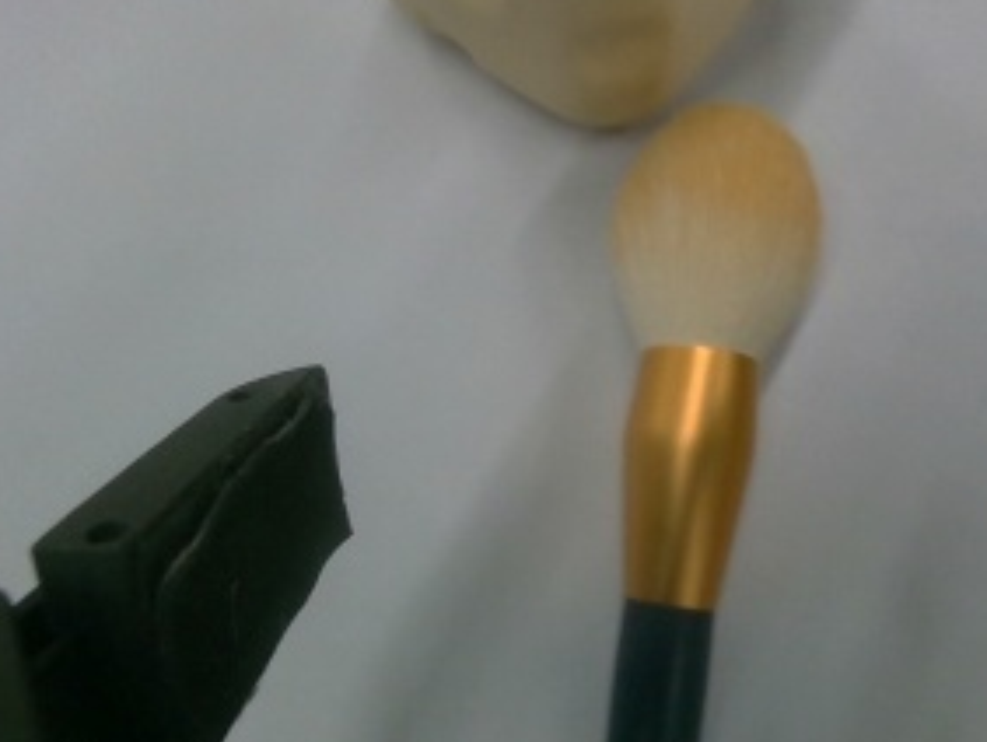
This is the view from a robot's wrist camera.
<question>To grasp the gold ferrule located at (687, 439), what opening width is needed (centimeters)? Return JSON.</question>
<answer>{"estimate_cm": 2.1}</answer>
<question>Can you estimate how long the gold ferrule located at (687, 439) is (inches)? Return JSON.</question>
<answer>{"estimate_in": 1.7}</answer>
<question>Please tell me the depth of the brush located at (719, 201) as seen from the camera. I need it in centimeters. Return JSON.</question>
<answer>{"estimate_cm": 13.3}</answer>
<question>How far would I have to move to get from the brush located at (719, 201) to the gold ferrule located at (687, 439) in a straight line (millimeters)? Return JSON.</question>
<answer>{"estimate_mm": 42}</answer>
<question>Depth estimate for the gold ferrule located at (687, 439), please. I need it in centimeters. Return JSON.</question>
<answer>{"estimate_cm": 13.3}</answer>
